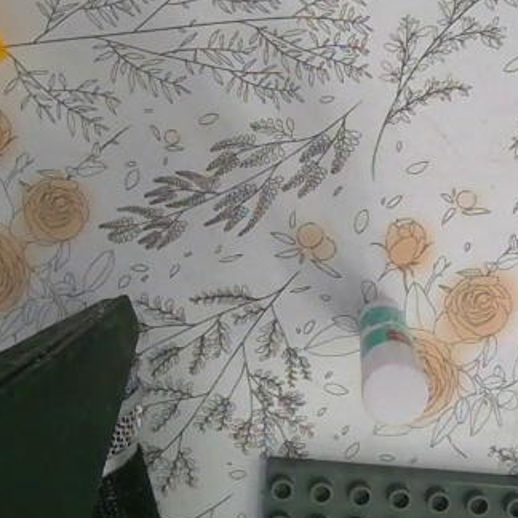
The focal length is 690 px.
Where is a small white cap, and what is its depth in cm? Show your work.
Pixel: (392, 374)
Edges: (395, 342), (395, 422)
Size in pixels = 422 - 342 = 80 px
True size: about 2.4 cm
Distance = focal length * true size / size in pixels = 690 * 2.4 / 80 = 20.7 cm
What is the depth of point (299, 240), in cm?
27.9
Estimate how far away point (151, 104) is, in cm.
27.3
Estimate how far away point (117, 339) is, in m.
0.138
